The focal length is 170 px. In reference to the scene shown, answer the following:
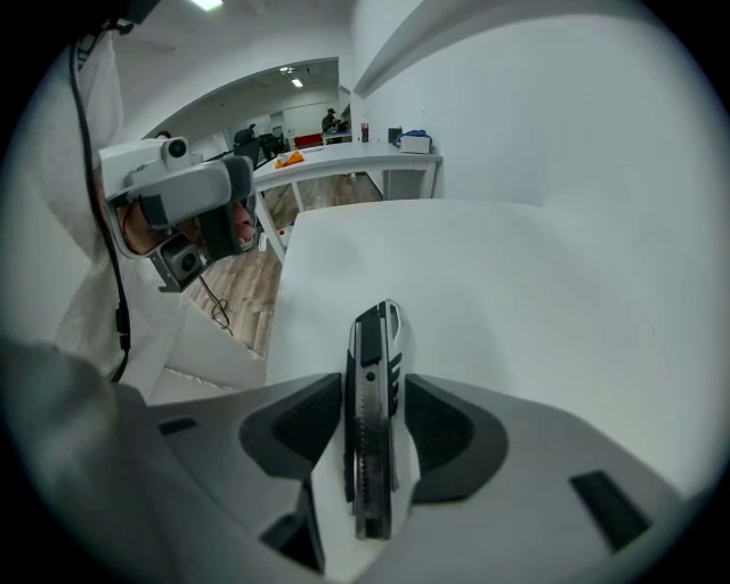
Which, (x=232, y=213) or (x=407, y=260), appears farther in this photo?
(x=407, y=260)

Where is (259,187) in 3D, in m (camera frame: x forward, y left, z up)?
(0.672, 0.510, 0.476)

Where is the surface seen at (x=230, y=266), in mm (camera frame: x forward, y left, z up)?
(1389, 1299, 203)

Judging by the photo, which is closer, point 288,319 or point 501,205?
point 288,319

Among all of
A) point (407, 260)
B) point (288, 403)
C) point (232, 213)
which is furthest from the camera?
point (407, 260)

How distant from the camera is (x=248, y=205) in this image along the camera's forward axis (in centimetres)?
12.6

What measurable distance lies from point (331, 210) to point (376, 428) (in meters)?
0.29

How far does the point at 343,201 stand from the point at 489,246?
2.05 meters

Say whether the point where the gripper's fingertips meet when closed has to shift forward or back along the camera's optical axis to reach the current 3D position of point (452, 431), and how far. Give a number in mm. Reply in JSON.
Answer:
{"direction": "back", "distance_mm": 52}

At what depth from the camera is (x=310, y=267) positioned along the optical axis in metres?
0.19

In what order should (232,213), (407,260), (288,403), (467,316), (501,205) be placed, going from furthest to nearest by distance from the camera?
(501,205)
(407,260)
(467,316)
(232,213)
(288,403)

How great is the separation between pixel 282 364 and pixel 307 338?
3.0 cm

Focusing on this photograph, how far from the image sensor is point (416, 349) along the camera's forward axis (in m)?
0.13

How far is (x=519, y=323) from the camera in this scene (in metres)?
0.14

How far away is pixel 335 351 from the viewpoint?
12.9 cm

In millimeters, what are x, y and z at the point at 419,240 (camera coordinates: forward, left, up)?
(214, -68, 62)

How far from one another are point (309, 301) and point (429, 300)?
0.375 feet

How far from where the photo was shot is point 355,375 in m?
0.10

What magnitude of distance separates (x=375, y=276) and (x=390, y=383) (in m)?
0.11

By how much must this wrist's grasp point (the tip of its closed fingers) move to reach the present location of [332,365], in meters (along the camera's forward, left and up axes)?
(0.016, 0.019, -0.006)

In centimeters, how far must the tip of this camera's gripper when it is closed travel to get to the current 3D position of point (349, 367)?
0.5

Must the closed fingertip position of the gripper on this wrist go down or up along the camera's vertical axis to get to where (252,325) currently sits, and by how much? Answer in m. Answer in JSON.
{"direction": "down", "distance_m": 0.200}

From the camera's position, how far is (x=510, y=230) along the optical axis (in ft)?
0.77

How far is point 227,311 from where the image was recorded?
1.07 meters

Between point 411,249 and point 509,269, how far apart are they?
130 mm

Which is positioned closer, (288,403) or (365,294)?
(288,403)

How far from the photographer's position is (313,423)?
2.79 inches
